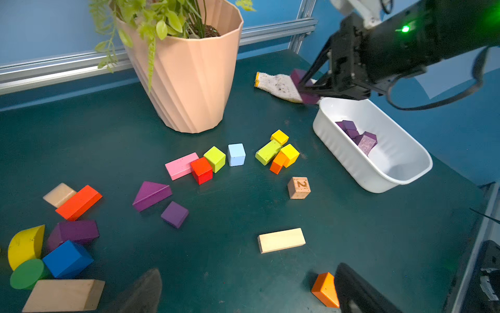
Prompt: In an image editor, if I drag the purple wedge horizontally until it overlaps the gripper, which direction, right or left, do I drag?
Response: right

Prompt: Seen from the camera, to align the gripper with the purple wedge, should I move the gripper left or right?
Response: left

Prompt: Which border of the image, left or right, is nearer to the white storage bin at (x=379, y=183)?
Response: right

